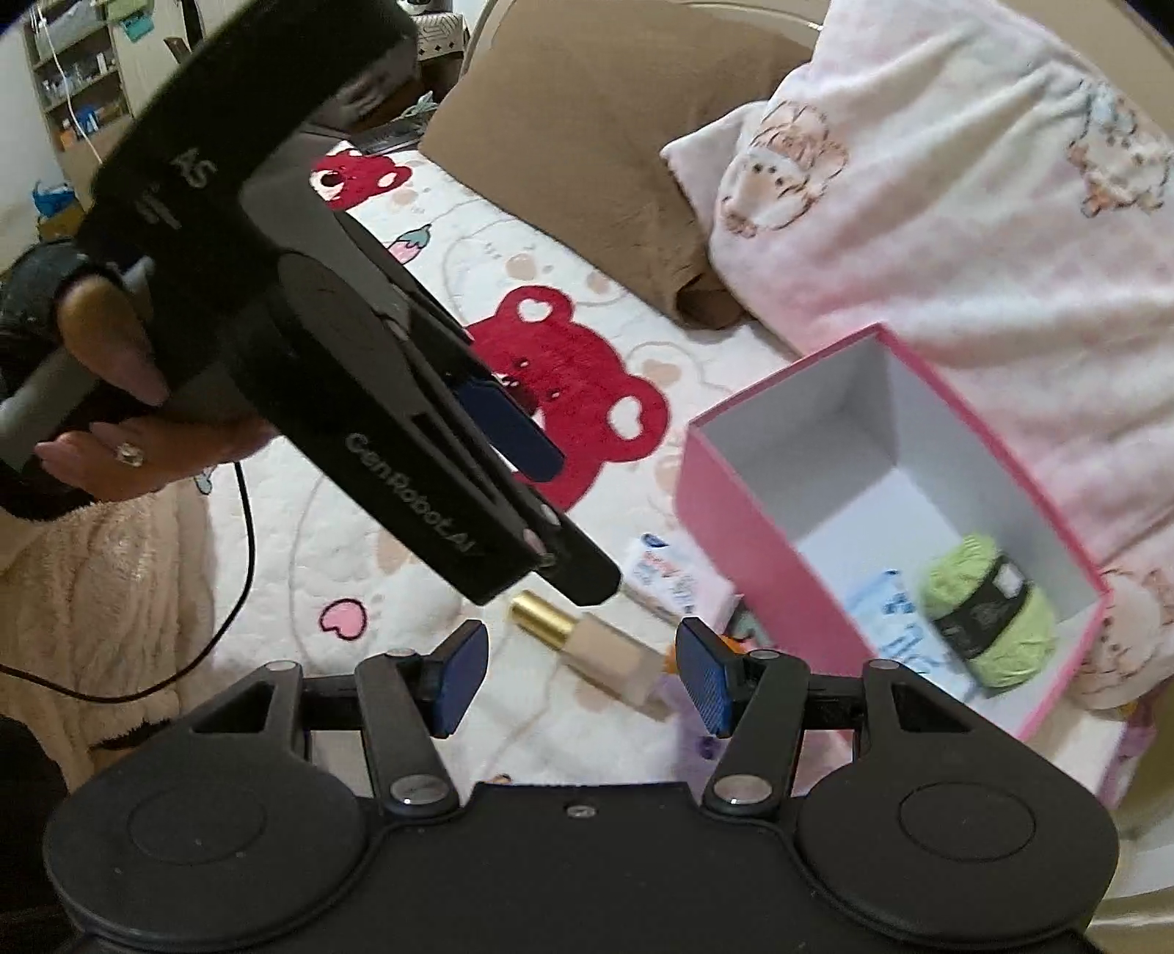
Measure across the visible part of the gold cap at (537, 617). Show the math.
Physical size ≈ 4.6 cm
Endpoints: (511, 601), (569, 636)
Apparent size = sqrt((569 - 511)^2 + (636 - 601)^2) = 68 px
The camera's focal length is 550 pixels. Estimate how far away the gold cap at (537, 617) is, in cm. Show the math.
Distance from the camera = focal length * physical size / apparent size = 550 * 4.6 / 68 = 37.2 cm
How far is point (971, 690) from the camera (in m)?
0.31
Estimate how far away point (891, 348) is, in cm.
36.3
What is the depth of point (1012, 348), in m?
0.29
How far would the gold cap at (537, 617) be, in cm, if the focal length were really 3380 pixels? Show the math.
Distance from the camera = focal length * physical size / apparent size = 3380 * 4.6 / 68 = 228.6 cm
